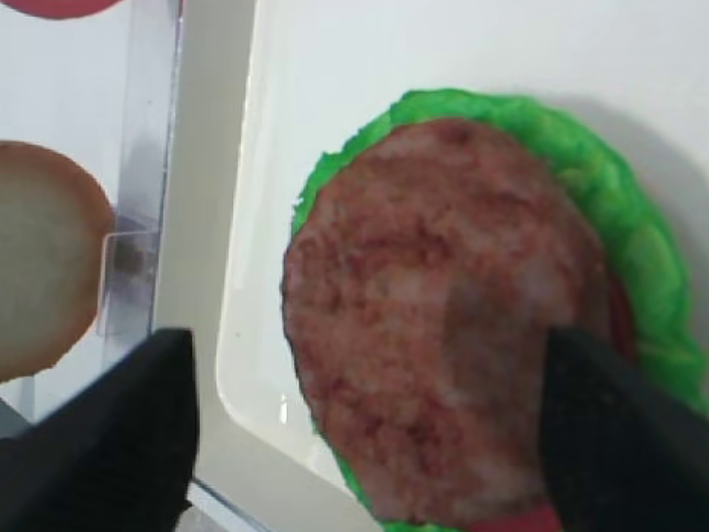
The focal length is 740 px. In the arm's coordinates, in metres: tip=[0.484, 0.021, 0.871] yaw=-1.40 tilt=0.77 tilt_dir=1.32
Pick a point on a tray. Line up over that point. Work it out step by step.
Tray: at (676, 14)
Spot straight below the gripper: (488, 336)
Error right in the image ≈ 0.018 m
Error up in the image ≈ 0.069 m
Image right, in the arm's axes = (cos(yaw), sin(yaw)) = (cos(-1.40), sin(-1.40)) = (0.170, -0.985)
Image up, in the arm's axes = (-sin(yaw), cos(yaw)) = (0.985, 0.170)
Move = error right · image right + error up · image up = 0.018 · (0.170, -0.985) + 0.069 · (0.985, 0.170) = (0.071, -0.006) m
Goal = tip + move = (0.484, 0.021) + (0.071, -0.006) = (0.555, 0.015) m
Length of the move = √(0.071² + (-0.006)²) = 0.071 m
Lined up before the move (within 0.02 m)? 0.071 ≥ 0.02, so no
